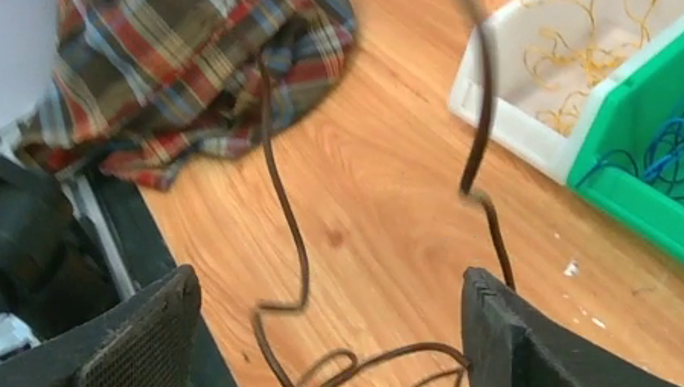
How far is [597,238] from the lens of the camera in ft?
1.430

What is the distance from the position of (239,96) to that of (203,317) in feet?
0.656

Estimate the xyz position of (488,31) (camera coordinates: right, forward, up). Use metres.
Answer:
(0.108, 0.480, 0.119)

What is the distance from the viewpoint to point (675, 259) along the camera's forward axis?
41.0cm

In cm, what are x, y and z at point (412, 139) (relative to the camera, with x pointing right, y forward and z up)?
(5.9, 54.5, 4.5)

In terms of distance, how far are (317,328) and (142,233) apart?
203 mm

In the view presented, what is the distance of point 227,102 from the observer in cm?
59.6

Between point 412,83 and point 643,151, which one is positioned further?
point 412,83

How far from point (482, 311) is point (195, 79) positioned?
493 mm

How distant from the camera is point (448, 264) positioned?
45.9 cm

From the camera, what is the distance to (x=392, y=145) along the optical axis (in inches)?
21.58

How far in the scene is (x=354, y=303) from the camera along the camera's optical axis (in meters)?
0.462

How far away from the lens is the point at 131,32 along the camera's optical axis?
0.581 m

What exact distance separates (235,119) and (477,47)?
0.778 feet

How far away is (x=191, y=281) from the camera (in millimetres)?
142

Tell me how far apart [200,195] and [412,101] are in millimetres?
203

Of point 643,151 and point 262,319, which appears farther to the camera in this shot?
point 262,319

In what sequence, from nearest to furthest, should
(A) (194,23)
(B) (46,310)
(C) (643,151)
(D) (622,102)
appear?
(D) (622,102) → (C) (643,151) → (B) (46,310) → (A) (194,23)

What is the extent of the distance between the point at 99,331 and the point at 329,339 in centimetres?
35.7

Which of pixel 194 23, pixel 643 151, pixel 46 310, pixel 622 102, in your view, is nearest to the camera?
pixel 622 102

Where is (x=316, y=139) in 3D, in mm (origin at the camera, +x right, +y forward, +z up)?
(-22, 579, 48)

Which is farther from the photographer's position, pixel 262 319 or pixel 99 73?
pixel 99 73

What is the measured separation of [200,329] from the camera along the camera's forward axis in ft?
1.619
